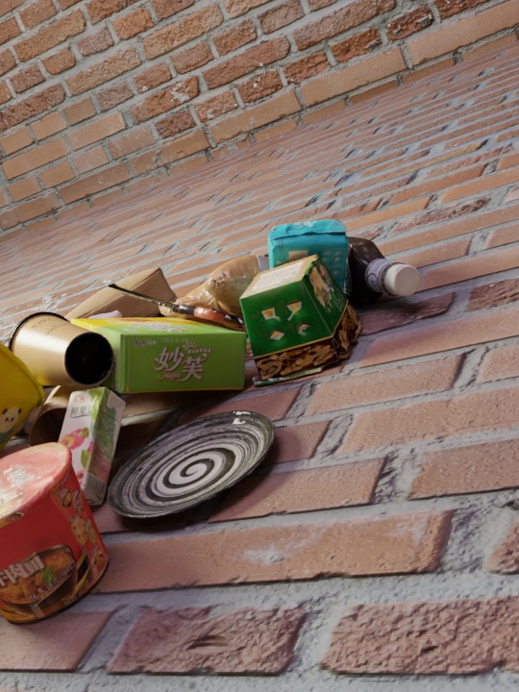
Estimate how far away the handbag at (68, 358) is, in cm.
122.0
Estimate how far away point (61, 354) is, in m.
0.963
